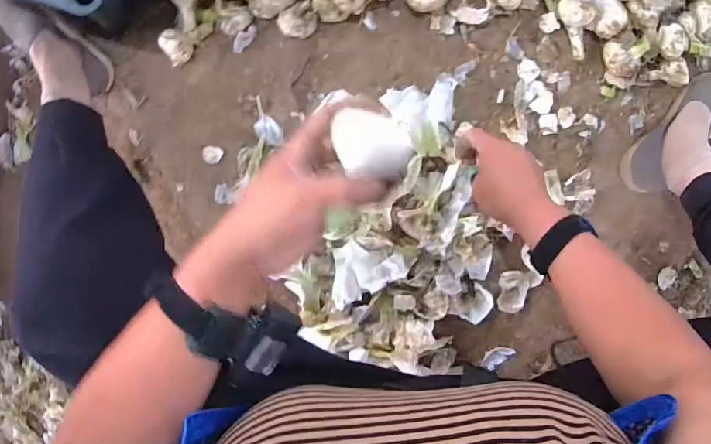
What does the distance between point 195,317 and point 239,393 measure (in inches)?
3.90

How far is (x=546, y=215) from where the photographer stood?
385 millimetres

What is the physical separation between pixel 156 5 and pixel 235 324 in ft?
1.62

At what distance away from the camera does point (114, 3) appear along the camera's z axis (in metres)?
0.57

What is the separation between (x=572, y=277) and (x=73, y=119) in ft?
1.90

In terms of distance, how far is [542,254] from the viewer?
1.256 ft

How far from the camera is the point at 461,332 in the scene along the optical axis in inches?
25.88

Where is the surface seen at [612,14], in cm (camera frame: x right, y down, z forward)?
(33.3, -25.4, 50.2)

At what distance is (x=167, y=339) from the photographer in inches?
11.53

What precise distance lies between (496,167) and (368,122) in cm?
16.6

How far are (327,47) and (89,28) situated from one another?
1.213ft

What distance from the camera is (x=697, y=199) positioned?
436mm

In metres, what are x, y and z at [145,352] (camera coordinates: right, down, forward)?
(-0.140, 0.093, 0.291)

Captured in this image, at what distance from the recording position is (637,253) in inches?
24.09

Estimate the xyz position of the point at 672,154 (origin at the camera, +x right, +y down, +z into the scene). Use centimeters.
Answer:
(40.5, -7.0, 50.6)

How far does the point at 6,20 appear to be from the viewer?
518mm

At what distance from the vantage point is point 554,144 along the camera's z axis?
23.33 inches
